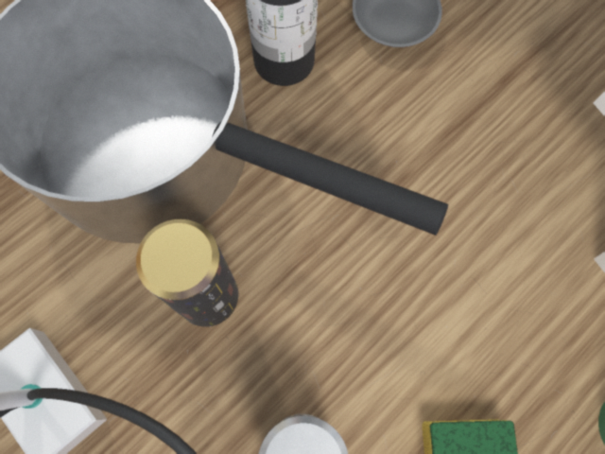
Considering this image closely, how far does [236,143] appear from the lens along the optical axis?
1.325ft

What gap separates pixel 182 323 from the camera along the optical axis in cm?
48.1

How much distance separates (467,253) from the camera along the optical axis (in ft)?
1.64

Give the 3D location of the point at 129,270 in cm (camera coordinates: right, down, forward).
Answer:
(-15.0, 3.8, 49.4)

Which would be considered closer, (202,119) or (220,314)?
(220,314)

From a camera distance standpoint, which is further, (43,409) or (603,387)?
(603,387)

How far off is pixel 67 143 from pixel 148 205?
0.16 meters

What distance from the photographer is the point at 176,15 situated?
0.49m

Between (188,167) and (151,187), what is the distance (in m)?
0.03

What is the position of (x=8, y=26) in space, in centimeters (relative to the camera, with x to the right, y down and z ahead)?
(-22.9, -15.7, 44.5)

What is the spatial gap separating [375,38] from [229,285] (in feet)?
0.93

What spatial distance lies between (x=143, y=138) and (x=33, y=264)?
0.482 ft

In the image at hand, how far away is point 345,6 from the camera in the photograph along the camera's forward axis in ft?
1.90

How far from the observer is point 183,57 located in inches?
21.64

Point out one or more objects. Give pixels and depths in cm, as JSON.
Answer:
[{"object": "pot", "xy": [147, 119], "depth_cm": 53.4}, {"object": "can", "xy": [187, 271], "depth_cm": 35.7}]

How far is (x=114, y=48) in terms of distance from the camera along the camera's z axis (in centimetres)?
53.9

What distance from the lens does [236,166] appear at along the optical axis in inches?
19.41

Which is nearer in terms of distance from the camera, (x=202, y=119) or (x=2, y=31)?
(x=2, y=31)
